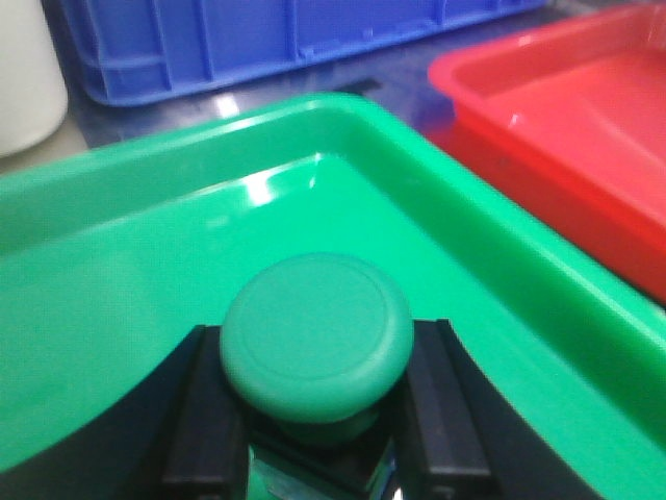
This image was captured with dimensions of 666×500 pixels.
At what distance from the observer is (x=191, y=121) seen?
329 mm

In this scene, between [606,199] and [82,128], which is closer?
[606,199]

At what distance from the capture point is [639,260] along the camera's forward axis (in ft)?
0.73

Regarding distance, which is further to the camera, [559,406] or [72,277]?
[72,277]

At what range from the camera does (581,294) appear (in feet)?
0.62

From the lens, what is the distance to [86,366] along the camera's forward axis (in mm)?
196

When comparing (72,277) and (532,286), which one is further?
(72,277)

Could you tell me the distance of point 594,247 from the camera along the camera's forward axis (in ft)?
0.79

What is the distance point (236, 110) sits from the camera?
339 mm

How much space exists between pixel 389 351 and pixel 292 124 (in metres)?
0.21

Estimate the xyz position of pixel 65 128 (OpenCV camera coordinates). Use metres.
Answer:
(-0.156, -0.061, 0.318)

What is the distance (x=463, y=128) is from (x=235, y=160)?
136mm

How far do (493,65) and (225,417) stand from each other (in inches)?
12.51

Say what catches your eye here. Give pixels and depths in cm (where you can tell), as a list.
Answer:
- red tray (562, 135)
- green tray (437, 250): 24.0 cm

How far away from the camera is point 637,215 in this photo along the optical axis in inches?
8.70

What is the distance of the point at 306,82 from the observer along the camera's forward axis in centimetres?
36.9

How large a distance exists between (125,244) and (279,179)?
0.281ft

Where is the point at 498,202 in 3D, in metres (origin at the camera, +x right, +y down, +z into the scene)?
(0.078, -0.011, 0.222)
